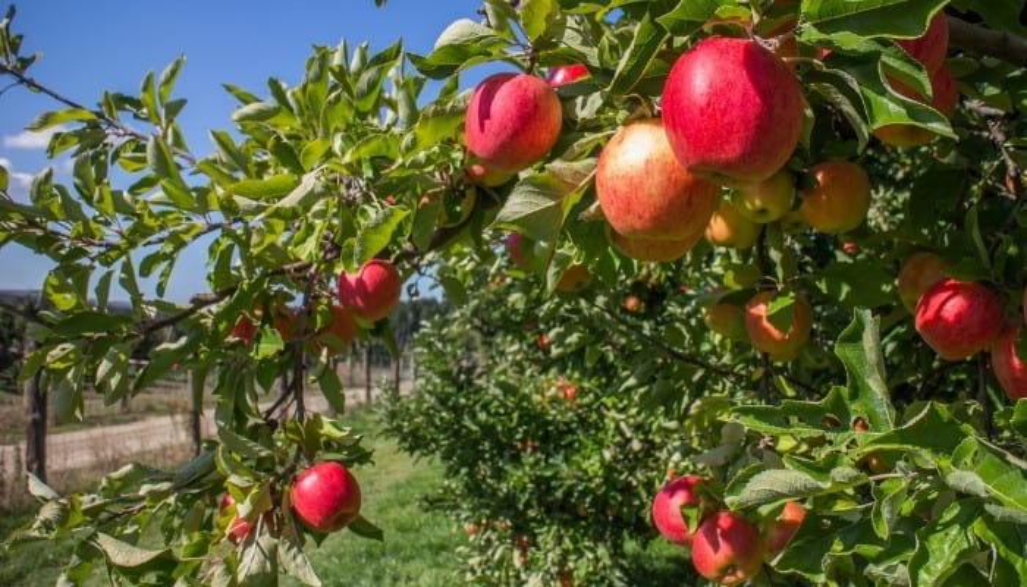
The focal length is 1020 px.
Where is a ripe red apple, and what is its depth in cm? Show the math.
Location: (732, 110)
Edges: (699, 43), (766, 178)
Apparent span = sqrt((766 - 699)^2 + (178 - 43)^2) = 151 px
Actual span ≈ 7.8 cm
Depth = focal length * actual span / apparent span = 1020 * 7.8 / 151 = 52.7 cm
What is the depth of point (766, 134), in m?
0.530
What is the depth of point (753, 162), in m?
0.535
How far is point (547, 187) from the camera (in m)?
0.600
